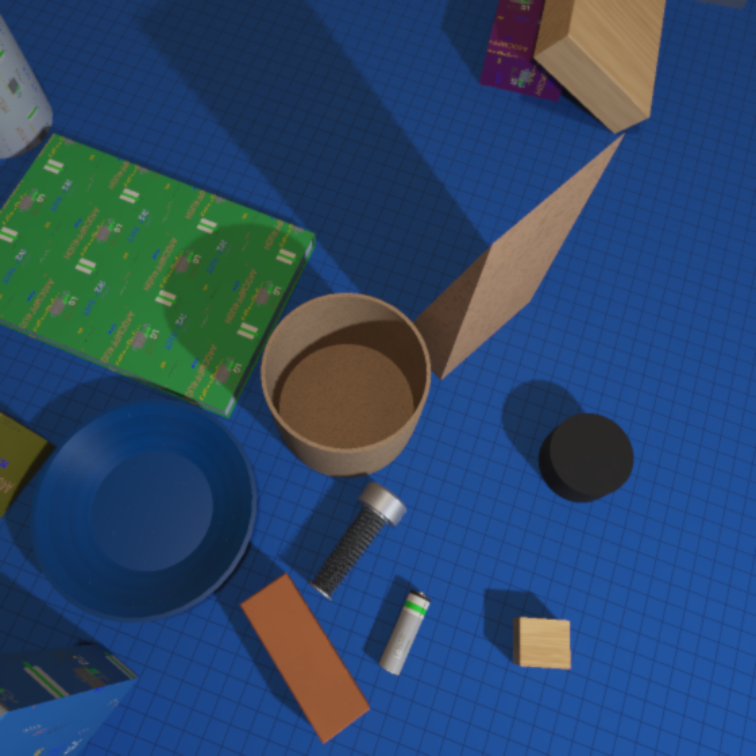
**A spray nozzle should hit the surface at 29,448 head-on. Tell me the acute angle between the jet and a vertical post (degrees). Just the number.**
90

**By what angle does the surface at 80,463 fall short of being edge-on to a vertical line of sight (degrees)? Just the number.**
55

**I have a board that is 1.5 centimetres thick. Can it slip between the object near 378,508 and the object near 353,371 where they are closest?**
No

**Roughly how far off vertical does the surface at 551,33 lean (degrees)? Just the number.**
36

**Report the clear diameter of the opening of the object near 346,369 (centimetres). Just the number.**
9.7

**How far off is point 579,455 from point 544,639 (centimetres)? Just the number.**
11.8

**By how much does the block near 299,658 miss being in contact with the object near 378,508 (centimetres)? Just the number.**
0.8

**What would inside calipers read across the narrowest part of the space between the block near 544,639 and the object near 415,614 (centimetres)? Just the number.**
5.5

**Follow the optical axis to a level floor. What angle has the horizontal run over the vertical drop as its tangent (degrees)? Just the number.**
19

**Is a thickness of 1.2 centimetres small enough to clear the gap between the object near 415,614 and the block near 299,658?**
Yes

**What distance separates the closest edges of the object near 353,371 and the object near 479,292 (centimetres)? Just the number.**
1.4

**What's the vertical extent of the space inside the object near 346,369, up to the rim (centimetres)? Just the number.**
7.6

